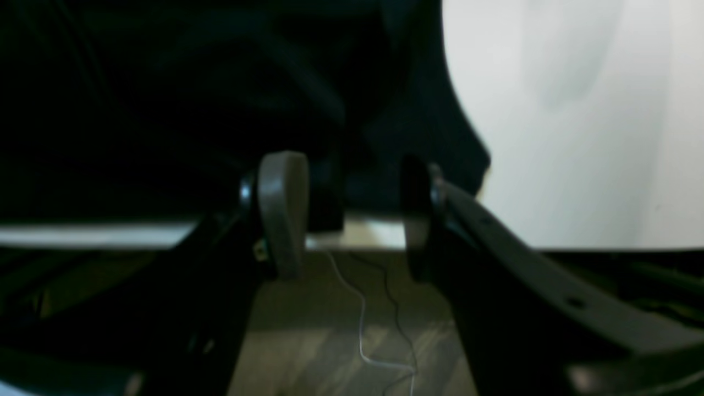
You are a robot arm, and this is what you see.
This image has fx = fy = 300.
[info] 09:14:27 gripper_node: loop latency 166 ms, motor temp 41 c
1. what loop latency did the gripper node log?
it logged a loop latency of 166 ms.
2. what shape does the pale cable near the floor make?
a loose, wavy curve
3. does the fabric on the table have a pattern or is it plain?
it looks plain and dark, with no clear print on it.
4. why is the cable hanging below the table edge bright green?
it isn't green, the cable that stands out down there is white.
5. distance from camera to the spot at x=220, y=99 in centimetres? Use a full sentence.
The spot at x=220, y=99 appears at a camera distance of 13.7 centimeters.
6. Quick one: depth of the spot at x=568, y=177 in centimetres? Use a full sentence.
The spot at x=568, y=177 has a depth from the camera of 19.5 centimeters.
